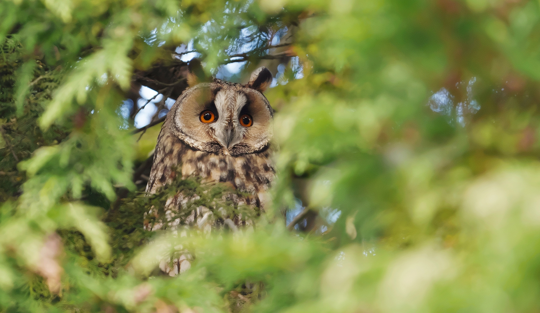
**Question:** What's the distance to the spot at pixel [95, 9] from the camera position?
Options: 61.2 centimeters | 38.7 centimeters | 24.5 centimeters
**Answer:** 38.7 centimeters

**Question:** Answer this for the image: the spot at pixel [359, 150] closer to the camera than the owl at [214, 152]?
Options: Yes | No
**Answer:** Yes

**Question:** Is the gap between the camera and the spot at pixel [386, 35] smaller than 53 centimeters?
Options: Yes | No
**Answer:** Yes

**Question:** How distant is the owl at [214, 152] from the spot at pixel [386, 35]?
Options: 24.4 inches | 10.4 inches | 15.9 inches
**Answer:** 10.4 inches

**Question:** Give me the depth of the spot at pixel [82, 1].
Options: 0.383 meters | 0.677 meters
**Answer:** 0.383 meters

